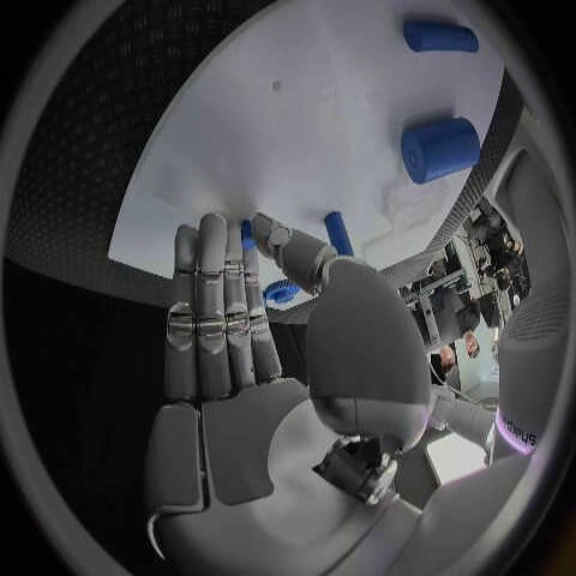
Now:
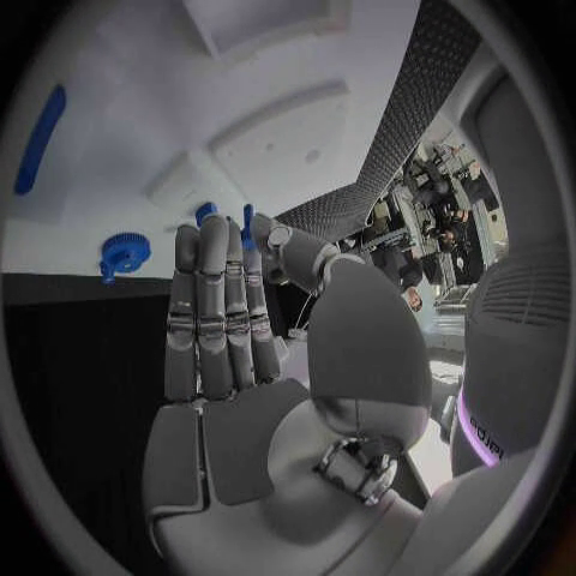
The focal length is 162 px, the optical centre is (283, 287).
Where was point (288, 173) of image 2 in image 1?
[390, 253]
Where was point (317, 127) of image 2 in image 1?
[411, 233]
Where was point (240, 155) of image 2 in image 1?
[374, 248]
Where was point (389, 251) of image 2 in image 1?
[446, 294]
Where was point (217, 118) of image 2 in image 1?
[375, 234]
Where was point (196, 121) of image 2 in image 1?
[366, 235]
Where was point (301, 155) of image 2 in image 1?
[400, 245]
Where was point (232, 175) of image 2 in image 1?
[365, 256]
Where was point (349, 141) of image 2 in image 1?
[424, 233]
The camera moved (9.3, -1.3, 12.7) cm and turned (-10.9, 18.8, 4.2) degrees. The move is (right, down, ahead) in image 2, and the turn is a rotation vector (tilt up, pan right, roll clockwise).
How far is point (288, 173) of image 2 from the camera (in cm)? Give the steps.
Same point in image 1: (390, 253)
Lens distortion: too large to triangulate
Depth by eye ≈ 16.0 cm
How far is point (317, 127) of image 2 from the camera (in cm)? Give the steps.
Same point in image 1: (411, 233)
Lens distortion: too large to triangulate
Depth by eye ≈ 11.2 cm
